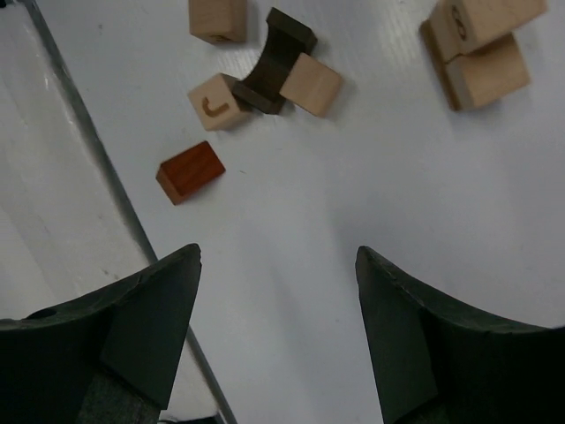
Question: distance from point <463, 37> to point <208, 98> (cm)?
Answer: 15.8cm

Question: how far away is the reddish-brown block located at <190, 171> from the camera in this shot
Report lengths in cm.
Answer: 26.8cm

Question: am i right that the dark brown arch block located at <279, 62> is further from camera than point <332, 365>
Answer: no

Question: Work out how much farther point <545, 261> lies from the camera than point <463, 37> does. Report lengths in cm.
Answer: 7.3cm

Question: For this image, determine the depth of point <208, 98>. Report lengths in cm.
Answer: 23.9cm

